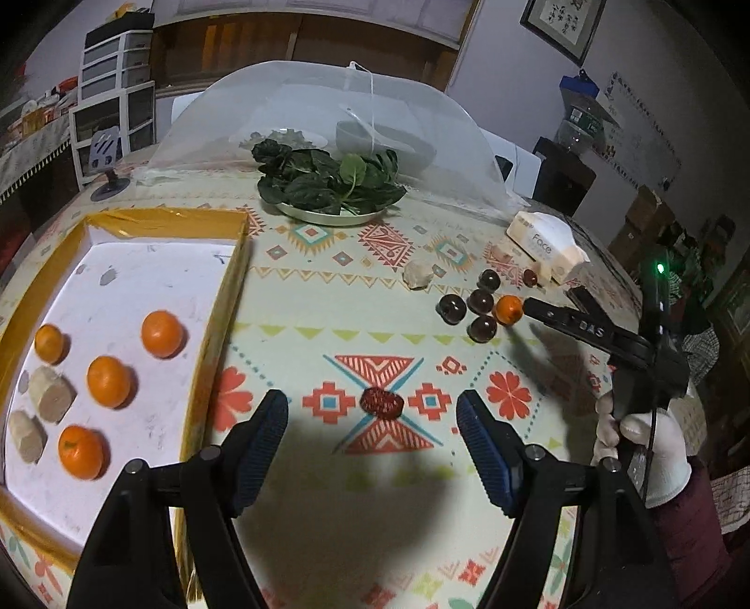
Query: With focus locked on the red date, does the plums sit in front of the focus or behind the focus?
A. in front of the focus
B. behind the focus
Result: B
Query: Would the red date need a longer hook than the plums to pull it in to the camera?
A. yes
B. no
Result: B
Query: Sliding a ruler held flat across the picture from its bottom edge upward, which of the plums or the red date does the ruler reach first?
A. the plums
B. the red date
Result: B
